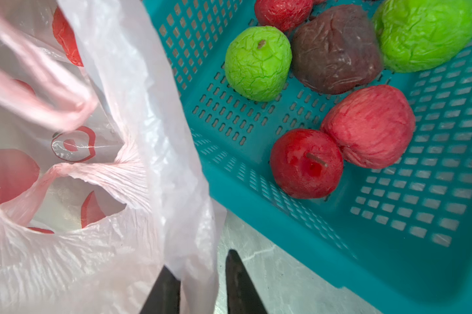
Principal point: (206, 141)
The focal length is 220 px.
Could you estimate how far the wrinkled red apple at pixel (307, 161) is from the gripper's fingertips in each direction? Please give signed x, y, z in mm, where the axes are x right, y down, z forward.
(91, -31, 100)

